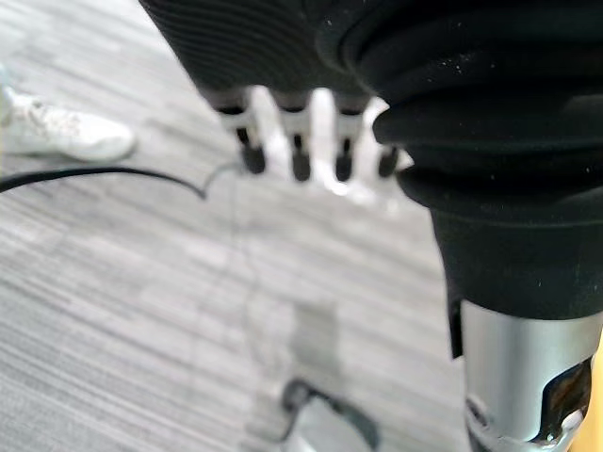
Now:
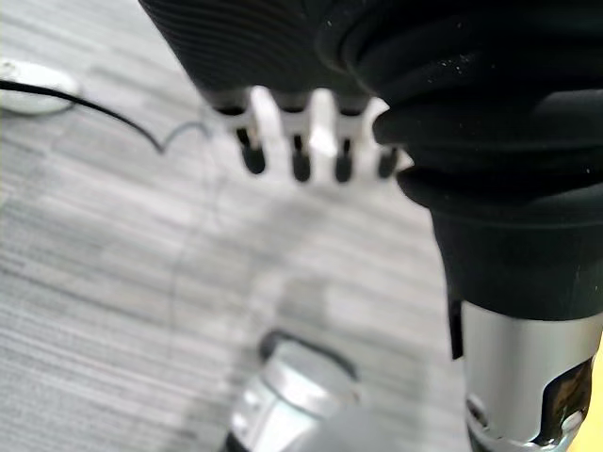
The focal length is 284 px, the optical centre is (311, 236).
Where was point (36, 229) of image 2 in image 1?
[84, 267]
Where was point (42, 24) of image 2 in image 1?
[106, 81]
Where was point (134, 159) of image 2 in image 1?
[177, 204]
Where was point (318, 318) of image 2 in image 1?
[343, 371]
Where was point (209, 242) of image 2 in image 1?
[239, 286]
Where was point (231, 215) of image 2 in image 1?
[261, 259]
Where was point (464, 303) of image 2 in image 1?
on the gripper
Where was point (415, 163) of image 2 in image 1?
on the gripper
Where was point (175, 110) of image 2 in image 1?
[217, 159]
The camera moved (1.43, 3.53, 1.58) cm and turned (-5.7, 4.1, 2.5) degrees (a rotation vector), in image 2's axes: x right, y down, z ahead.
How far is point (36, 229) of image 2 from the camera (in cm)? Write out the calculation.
In image 1: (84, 267)
Lens distortion: small
Corrected for the turn = (84, 267) rotated by (5.7, -4.1, -2.5) degrees = (52, 251)
Parallax in y = 251 - 229 = 22 px
Pixels from centre = 251 - 236 = 15 px
Depth = (focal length * move down - pixels from centre * move ahead) / parallax = (284 * 3.53 - 15 * 1.58) / 22 = (1002.52 - 23.7) / 22 = 978.82 / 22 = 44.5 cm
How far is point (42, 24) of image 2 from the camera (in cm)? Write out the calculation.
In image 1: (106, 81)
Lens distortion: too large to triangulate
Depth ≈ 56.5 cm
